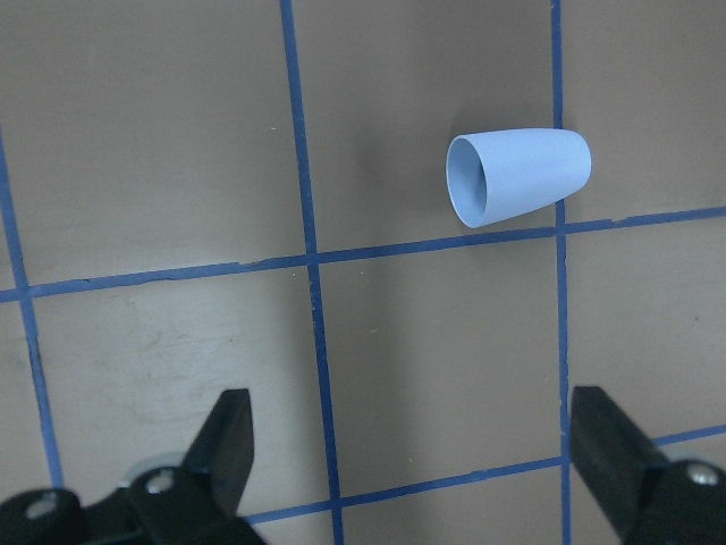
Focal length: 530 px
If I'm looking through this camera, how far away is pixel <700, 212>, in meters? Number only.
0.577
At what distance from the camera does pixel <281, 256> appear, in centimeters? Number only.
45.3
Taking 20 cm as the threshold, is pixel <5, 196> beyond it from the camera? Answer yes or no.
yes
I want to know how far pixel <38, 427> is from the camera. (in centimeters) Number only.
41.1
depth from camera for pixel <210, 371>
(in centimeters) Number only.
44.5
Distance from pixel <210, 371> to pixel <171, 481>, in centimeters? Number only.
36.5
